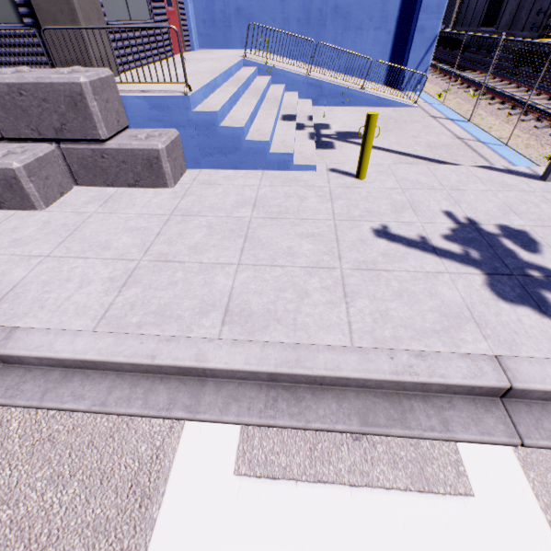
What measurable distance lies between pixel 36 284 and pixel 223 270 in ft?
7.78

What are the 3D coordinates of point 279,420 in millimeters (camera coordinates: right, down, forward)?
(30, 1304, 2618)

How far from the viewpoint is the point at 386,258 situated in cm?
407

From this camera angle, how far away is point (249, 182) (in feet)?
19.6

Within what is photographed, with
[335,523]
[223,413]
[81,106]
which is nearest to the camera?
[335,523]

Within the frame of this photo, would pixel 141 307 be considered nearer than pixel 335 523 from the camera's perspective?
No

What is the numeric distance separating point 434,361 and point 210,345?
2193 millimetres

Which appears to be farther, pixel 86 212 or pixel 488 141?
pixel 488 141

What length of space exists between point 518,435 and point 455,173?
17.6 ft

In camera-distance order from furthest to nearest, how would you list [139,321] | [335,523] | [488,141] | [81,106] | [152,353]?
[488,141]
[81,106]
[139,321]
[152,353]
[335,523]

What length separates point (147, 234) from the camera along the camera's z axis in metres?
4.57

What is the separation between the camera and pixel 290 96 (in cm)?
1053

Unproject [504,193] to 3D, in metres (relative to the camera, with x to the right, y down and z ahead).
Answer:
(4.24, -1.51, 5.53)

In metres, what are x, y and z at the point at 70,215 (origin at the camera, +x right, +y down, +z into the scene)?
(-3.52, -1.02, 5.02)

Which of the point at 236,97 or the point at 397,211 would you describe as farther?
the point at 236,97

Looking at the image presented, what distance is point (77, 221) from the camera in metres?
4.88

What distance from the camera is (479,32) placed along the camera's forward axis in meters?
19.0

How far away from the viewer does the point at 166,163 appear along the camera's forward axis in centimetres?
550

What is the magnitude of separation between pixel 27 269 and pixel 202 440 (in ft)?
11.1

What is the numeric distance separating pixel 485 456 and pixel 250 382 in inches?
82.7

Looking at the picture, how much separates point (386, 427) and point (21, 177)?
6.28m

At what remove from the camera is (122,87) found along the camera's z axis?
20.7 ft

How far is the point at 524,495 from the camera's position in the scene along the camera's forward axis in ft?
7.43
